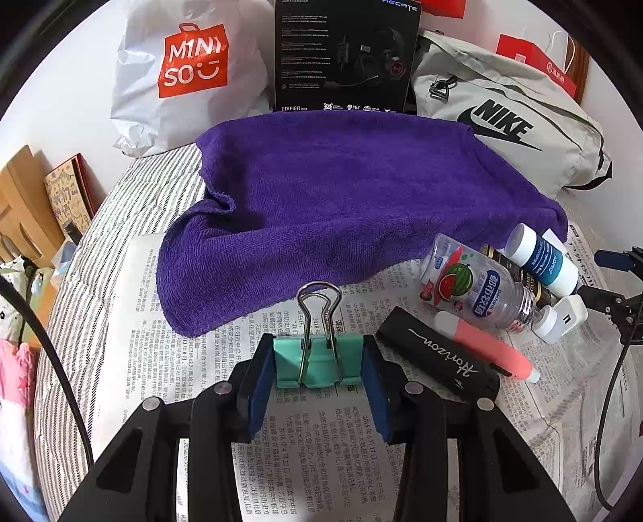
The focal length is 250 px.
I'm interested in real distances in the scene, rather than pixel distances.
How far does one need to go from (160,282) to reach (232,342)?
0.168 ft

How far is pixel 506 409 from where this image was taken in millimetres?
97

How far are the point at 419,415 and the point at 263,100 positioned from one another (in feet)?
1.297

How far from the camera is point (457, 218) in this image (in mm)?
137

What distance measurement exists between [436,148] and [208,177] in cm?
28.2

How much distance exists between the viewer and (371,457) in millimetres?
90

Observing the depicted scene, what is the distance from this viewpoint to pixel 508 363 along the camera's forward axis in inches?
4.18

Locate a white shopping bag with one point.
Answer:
(185,72)

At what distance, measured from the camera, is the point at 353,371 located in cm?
11.0

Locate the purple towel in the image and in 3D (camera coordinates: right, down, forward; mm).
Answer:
[342, 200], at (19, -62, 188)

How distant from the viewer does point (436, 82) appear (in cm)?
26.9

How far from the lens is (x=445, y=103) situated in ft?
0.918

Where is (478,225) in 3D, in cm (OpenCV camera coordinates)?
(11.3, -3.8, 14.5)

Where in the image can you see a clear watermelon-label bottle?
(474, 284)

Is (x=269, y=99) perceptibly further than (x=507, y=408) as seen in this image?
Yes

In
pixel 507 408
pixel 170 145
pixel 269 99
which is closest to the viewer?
pixel 507 408

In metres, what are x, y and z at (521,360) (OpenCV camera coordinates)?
(0.124, 0.050, 0.106)

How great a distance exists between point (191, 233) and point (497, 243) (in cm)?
22.7

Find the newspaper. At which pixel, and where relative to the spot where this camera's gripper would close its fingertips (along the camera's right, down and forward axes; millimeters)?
(321, 442), offset (2, 40, -35)

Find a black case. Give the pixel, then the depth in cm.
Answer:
(438, 357), 11.1 cm

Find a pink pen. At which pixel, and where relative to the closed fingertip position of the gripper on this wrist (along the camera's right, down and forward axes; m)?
(490,349), offset (0.099, 0.006, -0.019)

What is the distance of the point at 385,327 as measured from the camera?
12.4 centimetres

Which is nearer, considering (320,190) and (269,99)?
(320,190)
